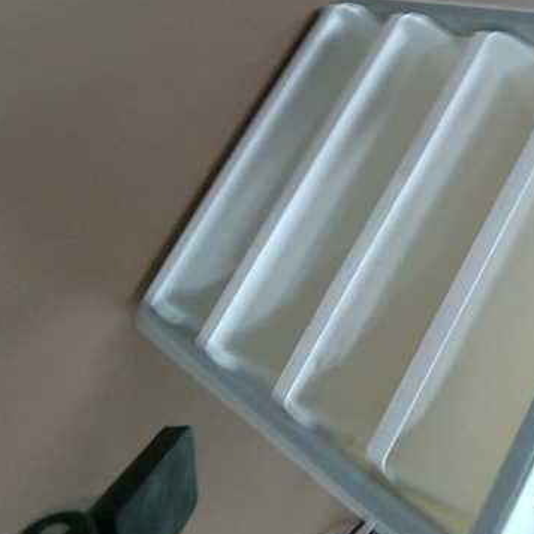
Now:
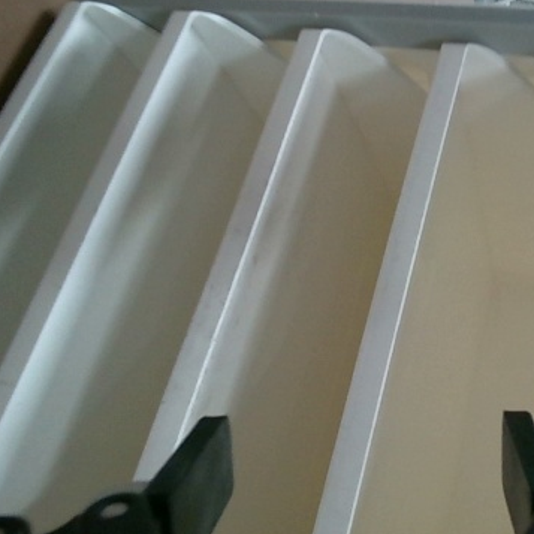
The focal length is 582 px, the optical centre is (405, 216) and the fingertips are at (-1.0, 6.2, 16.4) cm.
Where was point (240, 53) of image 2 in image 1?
[435, 43]
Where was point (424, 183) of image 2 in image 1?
out of view
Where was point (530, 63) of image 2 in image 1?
out of view
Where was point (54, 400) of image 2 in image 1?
[281, 269]
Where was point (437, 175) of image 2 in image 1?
out of view
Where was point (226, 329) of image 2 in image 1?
[386, 240]
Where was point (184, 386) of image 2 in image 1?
[349, 272]
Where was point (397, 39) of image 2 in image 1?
out of view
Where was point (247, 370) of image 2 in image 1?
[396, 272]
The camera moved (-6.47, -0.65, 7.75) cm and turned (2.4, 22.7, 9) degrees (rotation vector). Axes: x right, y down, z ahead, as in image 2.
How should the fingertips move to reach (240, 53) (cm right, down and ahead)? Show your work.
Same point in image 1: (435, 43)
Lens distortion: small
With the camera's turn undone = (435, 43) rotated by (-2.4, -22.7, -9) degrees = (170, 75)
Parallax in x = 170 - 240 = -70 px
Pixels from centre = 170 - 405 = -235 px
Depth = (focal length × move right - pixels from centre × move ahead) / parallax = (582 × (-6.47) - (-235) × 7.75) / (-70) = (-3765.54 - (-1821.25)) / (-70) = -1944.29 / (-70) = 27.8 cm
Right of the camera = (x - centre x) × depth / focal length = (240 - 405) × 27.8 / 582 = -7.9 cm
Down from the camera = (y - centre y) × depth / focal length = (53 - 216) × 27.8 / 582 = -7.8 cm
Offset = (right, down, depth) - fingertips = (-7.9, -7.8, 27.8) - (-1.0, 6.2, 16.4) = (-6.9, -14.0, 11.4) cm
Is that point where the fingertips would close? no
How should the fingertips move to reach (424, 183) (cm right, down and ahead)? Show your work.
Same point in image 1: out of view, so can't triangulate
Estimated depth ≈ 22.5 cm
Right of the camera = (x - centre x) × depth / focal length = (424 - 405) × 22.5 / 582 = 0.7 cm
Down from the camera = (y - centre y) × depth / focal length = (183 - 216) × 22.5 / 582 = -1.3 cm
Offset = (right, down, depth) - fingertips = (0.7, -1.3, 22.5) - (-1.0, 6.2, 16.4) = (1.7, -7.5, 6.1) cm
Is that point where the fingertips would close? no
